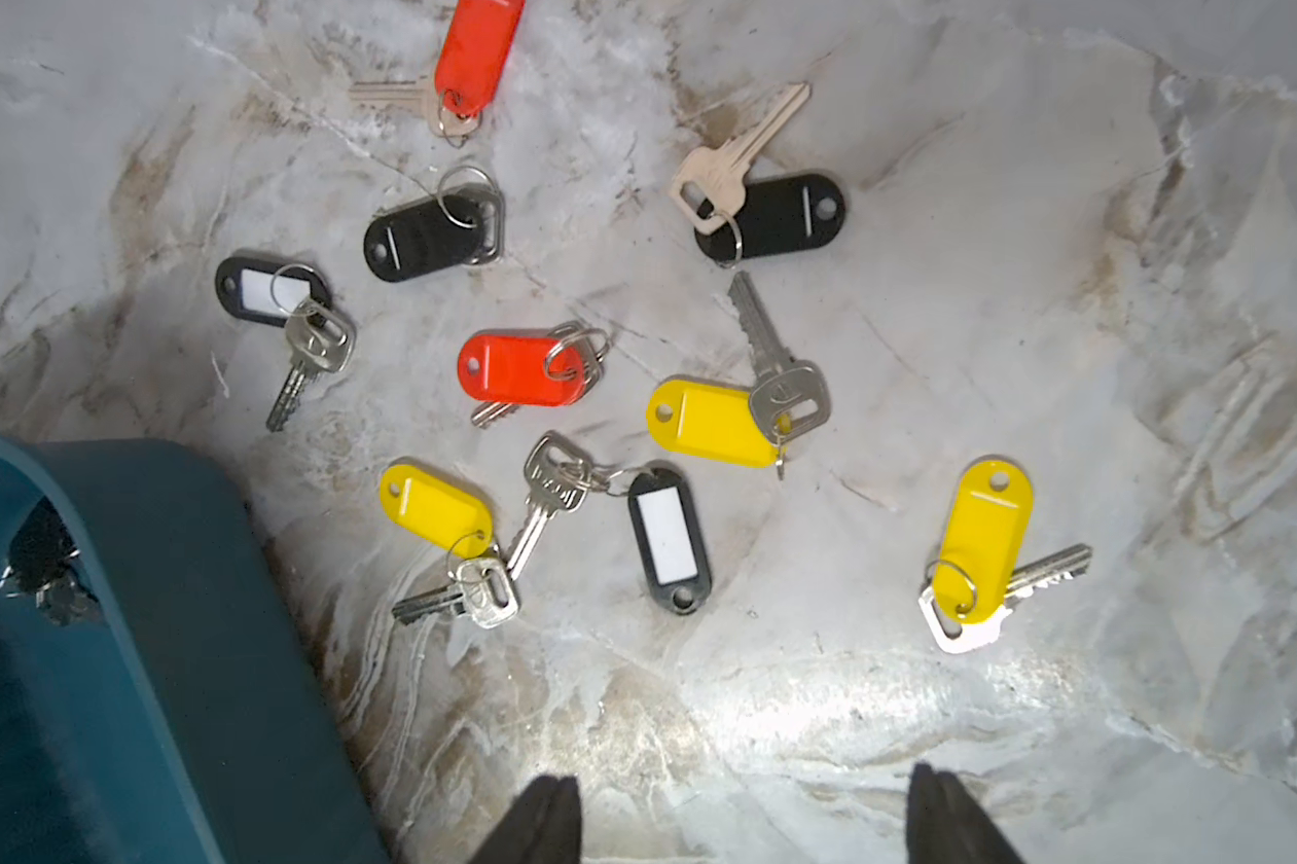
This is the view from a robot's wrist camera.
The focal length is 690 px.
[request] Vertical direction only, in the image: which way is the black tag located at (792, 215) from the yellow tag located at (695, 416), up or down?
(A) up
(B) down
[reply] A
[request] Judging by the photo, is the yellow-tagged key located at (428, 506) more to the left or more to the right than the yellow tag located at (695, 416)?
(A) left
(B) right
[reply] A
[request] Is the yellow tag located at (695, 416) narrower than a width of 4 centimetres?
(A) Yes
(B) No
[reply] A
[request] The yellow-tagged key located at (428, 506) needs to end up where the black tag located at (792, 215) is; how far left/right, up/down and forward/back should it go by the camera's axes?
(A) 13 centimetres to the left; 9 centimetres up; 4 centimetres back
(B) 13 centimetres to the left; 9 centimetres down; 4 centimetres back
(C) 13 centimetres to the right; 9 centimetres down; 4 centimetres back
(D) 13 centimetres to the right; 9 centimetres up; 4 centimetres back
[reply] D
